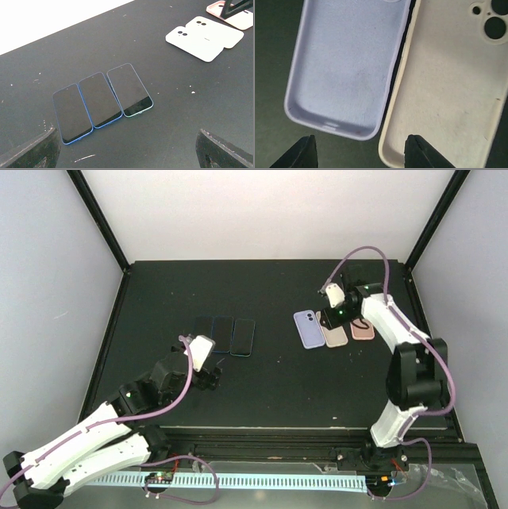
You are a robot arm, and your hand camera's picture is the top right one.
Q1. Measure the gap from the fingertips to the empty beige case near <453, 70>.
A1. 0.107 m.

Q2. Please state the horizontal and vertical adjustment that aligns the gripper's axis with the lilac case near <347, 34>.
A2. 0.010 m to the left / 0.014 m up.

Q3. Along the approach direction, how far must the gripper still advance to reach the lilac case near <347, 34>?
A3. 0.103 m.

